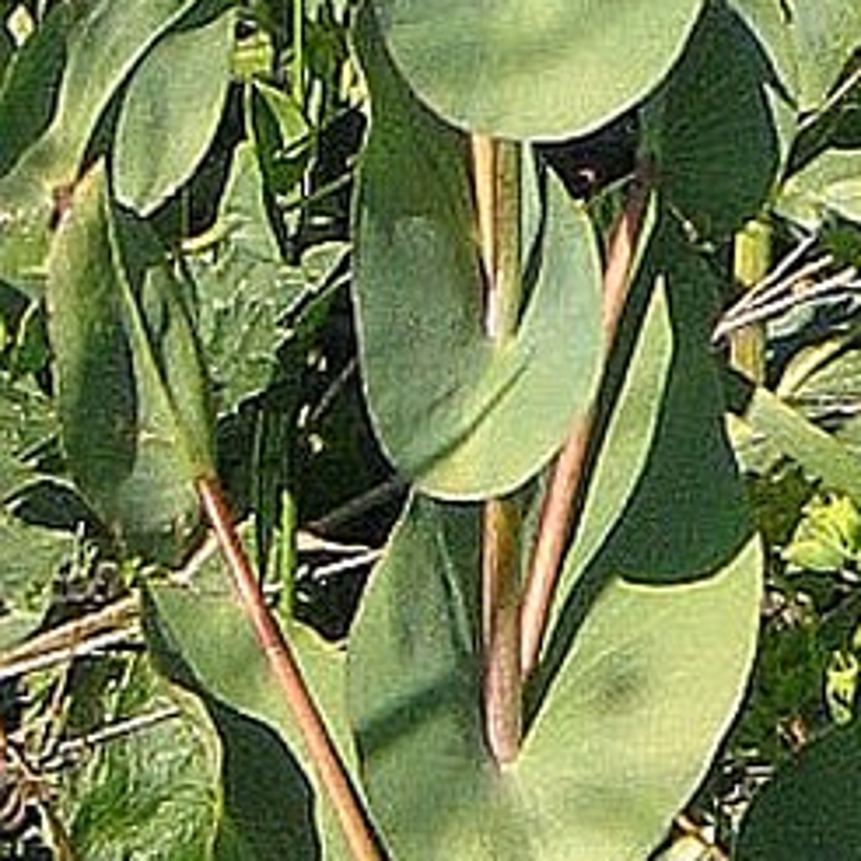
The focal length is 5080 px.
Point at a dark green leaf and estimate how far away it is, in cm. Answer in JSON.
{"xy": [439, 309], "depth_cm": 59.7}
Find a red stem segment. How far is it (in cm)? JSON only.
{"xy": [579, 439], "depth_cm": 62.2}
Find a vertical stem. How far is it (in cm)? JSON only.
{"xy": [323, 764], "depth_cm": 63.7}
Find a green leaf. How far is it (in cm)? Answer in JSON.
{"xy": [589, 663], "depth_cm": 63.0}
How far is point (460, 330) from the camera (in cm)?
59.9
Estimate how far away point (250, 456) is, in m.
0.83
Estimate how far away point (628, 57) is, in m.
0.57
